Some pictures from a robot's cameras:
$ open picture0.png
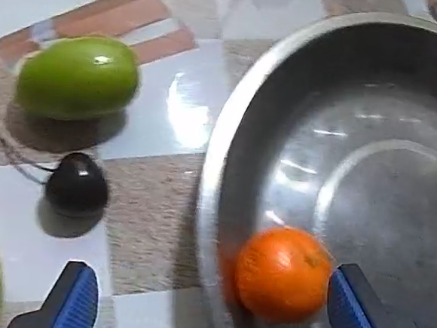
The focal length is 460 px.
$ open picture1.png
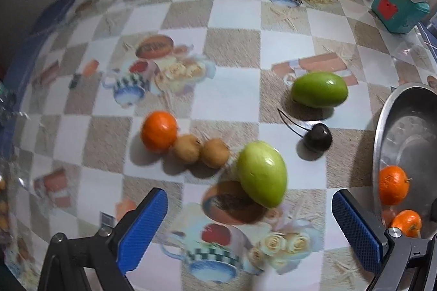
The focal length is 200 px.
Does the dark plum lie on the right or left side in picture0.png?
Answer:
left
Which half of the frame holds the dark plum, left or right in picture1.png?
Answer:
right
